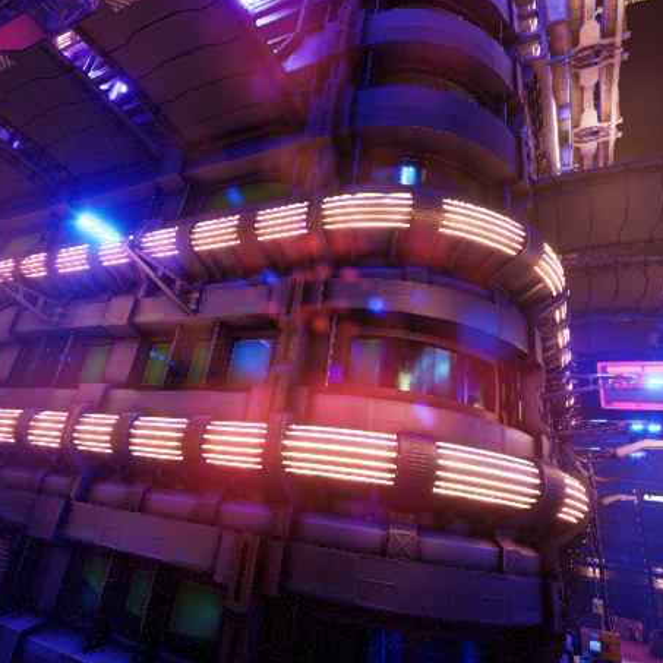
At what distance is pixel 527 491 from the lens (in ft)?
25.1

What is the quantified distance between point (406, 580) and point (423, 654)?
1367mm

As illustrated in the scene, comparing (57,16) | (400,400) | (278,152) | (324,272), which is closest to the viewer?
(400,400)

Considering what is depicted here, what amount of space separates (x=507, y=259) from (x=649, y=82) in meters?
85.3

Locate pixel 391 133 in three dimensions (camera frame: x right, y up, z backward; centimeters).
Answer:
(140, 468, -1071)

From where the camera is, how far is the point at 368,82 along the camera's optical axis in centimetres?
1150

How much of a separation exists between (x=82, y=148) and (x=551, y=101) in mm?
15157

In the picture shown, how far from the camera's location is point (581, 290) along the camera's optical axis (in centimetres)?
1826

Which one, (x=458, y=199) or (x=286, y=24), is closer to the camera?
(x=458, y=199)

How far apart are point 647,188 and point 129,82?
46.2 feet

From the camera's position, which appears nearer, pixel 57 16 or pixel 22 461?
pixel 22 461

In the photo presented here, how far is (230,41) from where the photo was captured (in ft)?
32.6

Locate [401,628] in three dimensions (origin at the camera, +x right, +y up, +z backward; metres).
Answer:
(1.04, -4.45, -7.56)

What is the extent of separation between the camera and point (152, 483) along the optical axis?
9.77 meters

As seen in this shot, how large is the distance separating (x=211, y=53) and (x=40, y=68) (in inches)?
187

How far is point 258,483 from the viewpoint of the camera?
8.19 m

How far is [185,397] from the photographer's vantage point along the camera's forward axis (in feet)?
32.0

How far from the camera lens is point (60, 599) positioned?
9790 millimetres

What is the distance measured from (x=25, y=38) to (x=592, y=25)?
2821 cm

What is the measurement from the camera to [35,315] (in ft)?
44.0

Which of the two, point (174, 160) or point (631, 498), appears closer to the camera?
point (174, 160)

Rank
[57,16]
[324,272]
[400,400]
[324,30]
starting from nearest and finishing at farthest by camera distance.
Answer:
[400,400], [324,272], [324,30], [57,16]

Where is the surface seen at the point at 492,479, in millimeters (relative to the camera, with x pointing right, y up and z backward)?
(2428, -2207, -7431)
